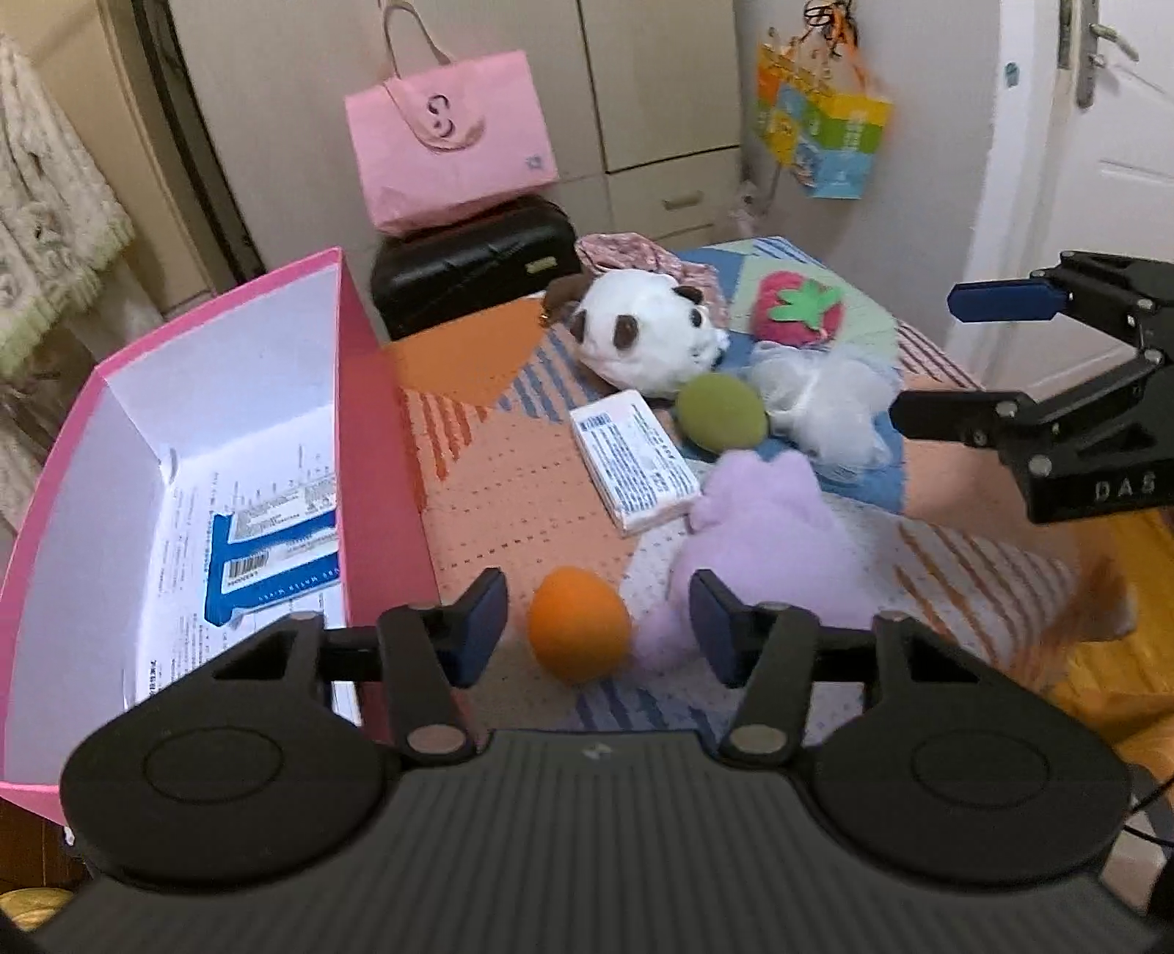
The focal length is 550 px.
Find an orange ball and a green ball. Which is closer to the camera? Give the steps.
Orange ball: pixel (580, 624), depth ~ 19.9 cm
Green ball: pixel (719, 409), depth ~ 26.7 cm
Comparison: 19.9 < 26.7
Answer: orange ball
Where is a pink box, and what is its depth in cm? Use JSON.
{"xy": [271, 382], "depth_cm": 32.4}
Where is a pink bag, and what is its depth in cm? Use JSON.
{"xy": [454, 140], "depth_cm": 77.1}
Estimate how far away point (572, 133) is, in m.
0.951
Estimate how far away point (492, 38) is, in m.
0.760
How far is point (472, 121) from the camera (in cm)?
76.6
